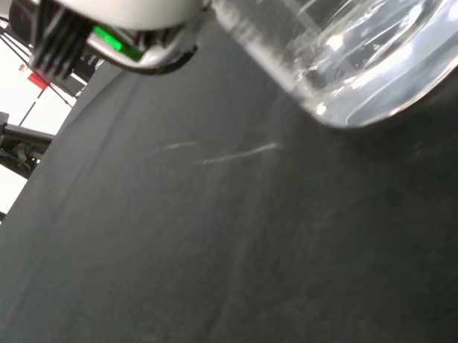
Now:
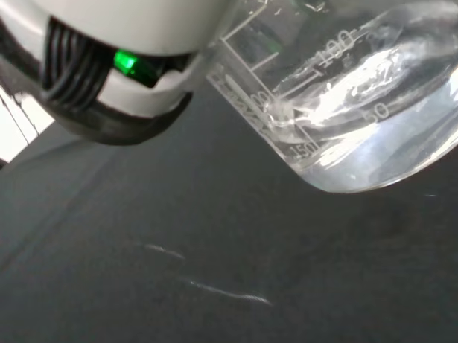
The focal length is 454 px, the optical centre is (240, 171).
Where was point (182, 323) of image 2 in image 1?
[200, 198]
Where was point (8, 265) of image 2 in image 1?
[60, 212]
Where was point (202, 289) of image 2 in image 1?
[216, 161]
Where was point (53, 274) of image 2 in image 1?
[93, 204]
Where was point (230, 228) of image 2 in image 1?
[237, 96]
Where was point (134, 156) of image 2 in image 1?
[149, 78]
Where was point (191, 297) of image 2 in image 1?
[207, 172]
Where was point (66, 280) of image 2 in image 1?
[104, 205]
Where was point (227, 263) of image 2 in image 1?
[236, 128]
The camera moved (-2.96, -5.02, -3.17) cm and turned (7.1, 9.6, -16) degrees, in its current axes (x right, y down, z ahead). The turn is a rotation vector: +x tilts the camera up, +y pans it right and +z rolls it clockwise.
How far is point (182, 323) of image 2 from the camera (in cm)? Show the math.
In image 1: (200, 198)
Lens distortion: small
Without the rotation = (200, 198) rotated by (-7.1, -9.6, 16) degrees = (107, 233)
Parallax in y = 233 - 323 = -90 px
Pixels from centre = 233 - 171 = 62 px
Depth = (focal length * move down - pixels from centre * move ahead) / parallax = (454 * (-5.02) - 62 * (-3.17)) / (-90) = (-2279.08 - (-196.54)) / (-90) = -2082.54 / (-90) = 23.1 cm
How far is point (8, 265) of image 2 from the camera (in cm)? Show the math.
In image 1: (60, 212)
Lens distortion: small
Without the rotation = (60, 212) rotated by (-7.1, -9.6, 16) degrees = (-51, 207)
Parallax in x = -51 - 8 = -59 px
Pixels from centre = -51 - 240 = -291 px
Depth = (focal length * move right - pixels from centre * move ahead) / parallax = (454 * (-2.96) - (-291) * (-3.17)) / (-59) = (-1343.84 - 922.47) / (-59) = -2266.31 / (-59) = 38.4 cm
